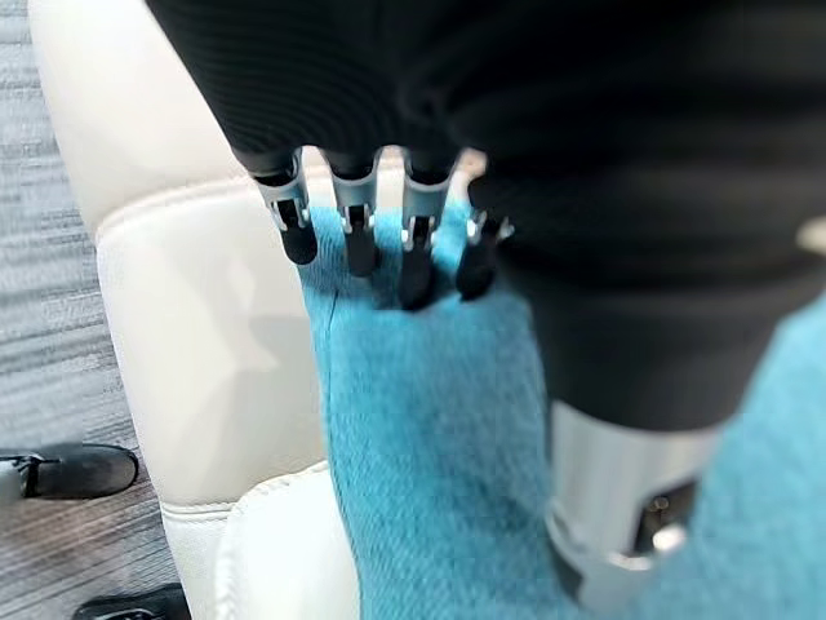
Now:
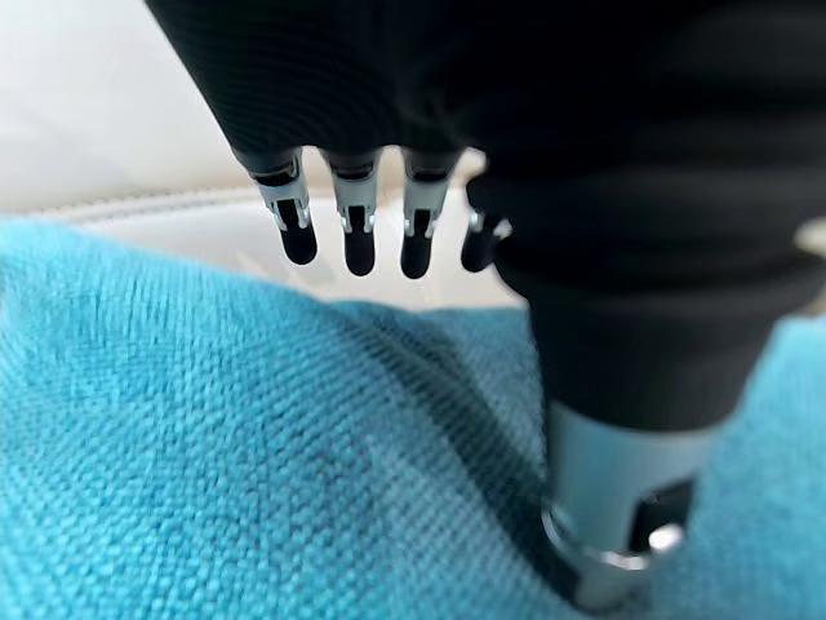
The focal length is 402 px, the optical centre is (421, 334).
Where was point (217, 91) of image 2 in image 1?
on the gripper
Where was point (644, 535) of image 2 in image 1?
on the gripper
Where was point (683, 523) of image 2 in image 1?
on the gripper
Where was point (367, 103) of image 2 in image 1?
on the gripper
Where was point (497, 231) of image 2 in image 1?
on the gripper
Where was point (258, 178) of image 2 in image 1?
on the gripper
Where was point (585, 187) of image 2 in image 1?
on the gripper
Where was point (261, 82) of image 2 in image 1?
on the gripper
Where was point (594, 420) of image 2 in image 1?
on the gripper
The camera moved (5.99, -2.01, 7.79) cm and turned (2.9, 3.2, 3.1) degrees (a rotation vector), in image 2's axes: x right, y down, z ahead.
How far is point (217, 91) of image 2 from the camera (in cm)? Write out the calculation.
Same point in image 1: it moves with the camera, so can't triangulate
Estimated depth ~ 7.8 cm
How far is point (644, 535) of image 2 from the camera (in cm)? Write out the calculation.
Same point in image 1: it moves with the camera, so can't triangulate
Estimated depth ~ 7.9 cm
